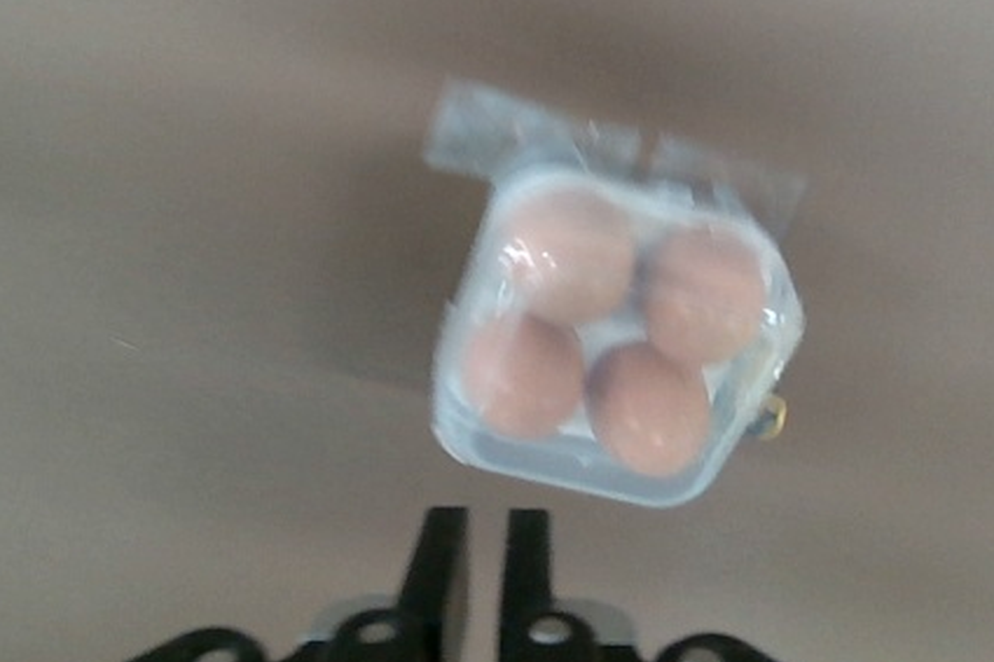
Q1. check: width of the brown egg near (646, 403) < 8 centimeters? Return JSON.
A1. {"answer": true}

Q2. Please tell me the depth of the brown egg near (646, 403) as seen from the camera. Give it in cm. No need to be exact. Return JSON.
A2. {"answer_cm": 29}

